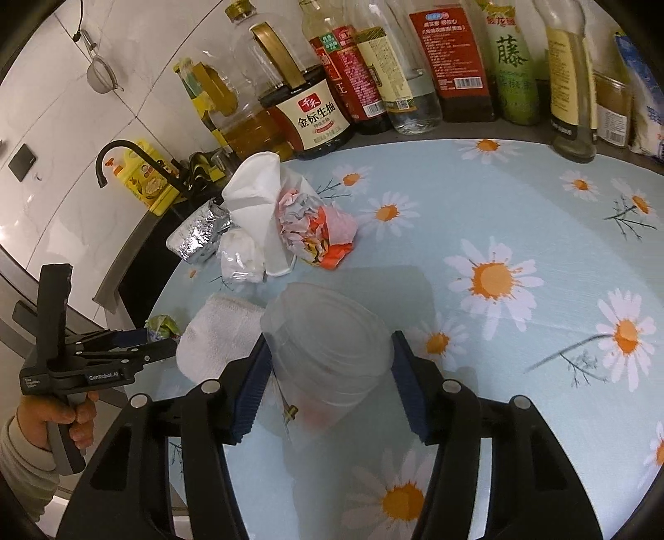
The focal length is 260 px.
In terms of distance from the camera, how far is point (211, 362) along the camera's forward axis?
0.455 feet

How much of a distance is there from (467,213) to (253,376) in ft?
0.57

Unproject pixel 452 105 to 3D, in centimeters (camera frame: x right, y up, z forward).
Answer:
(14.0, 19.3, 21.7)

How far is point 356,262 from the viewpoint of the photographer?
0.19 m

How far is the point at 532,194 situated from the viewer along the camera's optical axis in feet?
0.47

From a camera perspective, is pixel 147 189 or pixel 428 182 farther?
pixel 147 189

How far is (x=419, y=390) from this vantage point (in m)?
0.07

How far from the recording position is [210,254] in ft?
0.97

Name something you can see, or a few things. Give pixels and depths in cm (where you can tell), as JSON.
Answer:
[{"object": "dark sauce bottle", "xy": [309, 112], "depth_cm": 26.7}, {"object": "green bottle", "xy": [512, 71]}, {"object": "faucet", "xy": [128, 144], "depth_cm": 43.9}]

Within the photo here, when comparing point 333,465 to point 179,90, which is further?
point 179,90

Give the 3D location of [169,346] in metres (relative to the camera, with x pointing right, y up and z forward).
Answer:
(-0.156, -0.068, 0.206)

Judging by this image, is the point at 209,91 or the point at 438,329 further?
the point at 209,91

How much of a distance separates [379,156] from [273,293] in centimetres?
18.5

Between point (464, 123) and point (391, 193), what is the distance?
14.6 centimetres

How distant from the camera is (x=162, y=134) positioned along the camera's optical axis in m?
0.57

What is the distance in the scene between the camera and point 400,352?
0.330 ft

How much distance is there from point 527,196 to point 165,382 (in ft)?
1.26

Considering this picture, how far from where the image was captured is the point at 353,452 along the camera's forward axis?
0.379 ft
